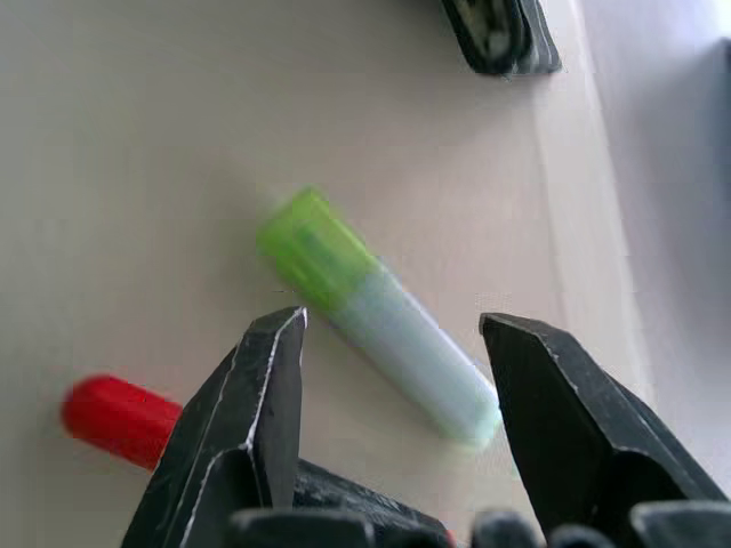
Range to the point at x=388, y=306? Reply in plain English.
Its depth is about 0.146m.
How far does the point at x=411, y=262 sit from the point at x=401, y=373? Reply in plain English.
That's roughly 0.041m.
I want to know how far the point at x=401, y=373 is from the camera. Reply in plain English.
0.150m or so.
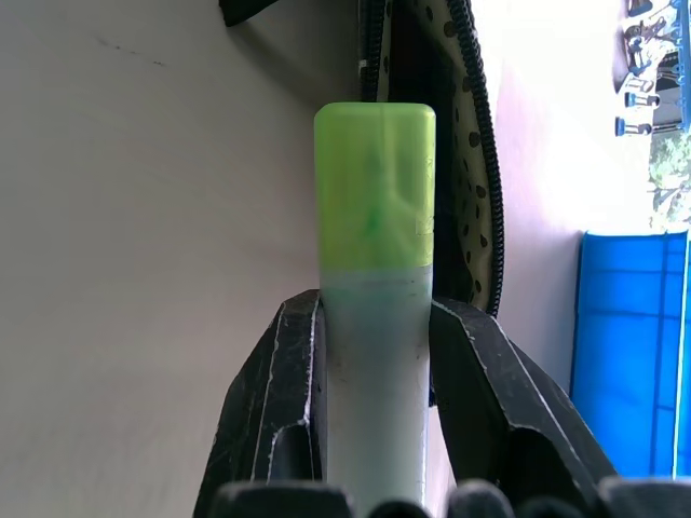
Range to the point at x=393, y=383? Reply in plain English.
Its depth is about 0.092m.
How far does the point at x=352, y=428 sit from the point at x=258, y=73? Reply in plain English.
That's roughly 0.124m.
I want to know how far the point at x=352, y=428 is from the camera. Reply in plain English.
0.095m or so.
